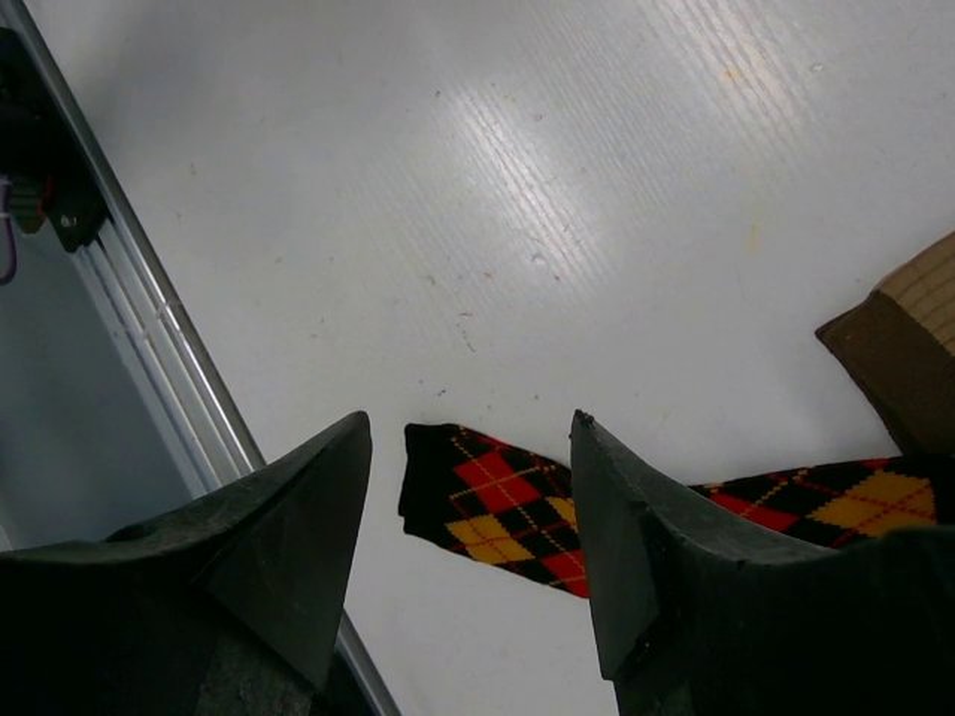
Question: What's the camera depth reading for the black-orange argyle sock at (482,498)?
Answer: 34.8 centimetres.

